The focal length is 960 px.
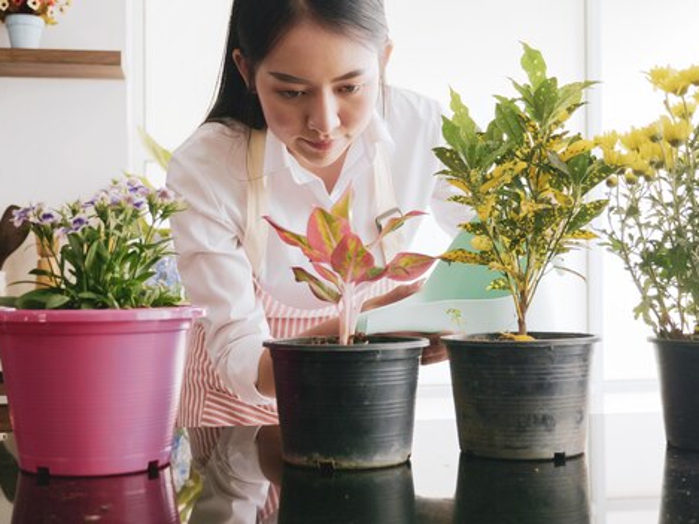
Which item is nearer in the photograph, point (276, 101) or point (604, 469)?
point (604, 469)

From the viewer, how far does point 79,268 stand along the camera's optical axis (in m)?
0.87

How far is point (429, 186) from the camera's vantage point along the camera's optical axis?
5.69ft

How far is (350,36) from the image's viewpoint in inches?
49.2

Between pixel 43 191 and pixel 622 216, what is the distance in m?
2.36

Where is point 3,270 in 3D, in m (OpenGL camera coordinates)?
(-1.07, -0.03, -3.04)

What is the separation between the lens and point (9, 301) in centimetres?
90

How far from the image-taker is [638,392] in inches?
142

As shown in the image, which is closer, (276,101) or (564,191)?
(564,191)

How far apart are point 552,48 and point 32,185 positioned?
195 centimetres

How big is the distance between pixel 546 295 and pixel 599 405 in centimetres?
223

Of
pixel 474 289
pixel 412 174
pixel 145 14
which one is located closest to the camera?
pixel 474 289

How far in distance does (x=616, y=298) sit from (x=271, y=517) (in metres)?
3.20

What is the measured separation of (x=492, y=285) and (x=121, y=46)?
2.32 metres

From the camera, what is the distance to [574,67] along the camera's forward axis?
3.65 meters

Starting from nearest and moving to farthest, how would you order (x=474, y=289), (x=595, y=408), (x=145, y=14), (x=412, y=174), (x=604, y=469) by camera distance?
(x=604, y=469), (x=474, y=289), (x=412, y=174), (x=595, y=408), (x=145, y=14)

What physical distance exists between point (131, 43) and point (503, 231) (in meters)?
2.67

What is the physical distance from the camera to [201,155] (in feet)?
4.84

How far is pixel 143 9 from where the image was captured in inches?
134

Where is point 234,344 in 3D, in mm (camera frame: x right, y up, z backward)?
(-156, -113, -1319)

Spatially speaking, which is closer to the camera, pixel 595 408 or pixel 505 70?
pixel 595 408

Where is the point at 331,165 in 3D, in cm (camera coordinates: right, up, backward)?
(-3, 16, -165)

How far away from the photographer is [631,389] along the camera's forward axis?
361cm
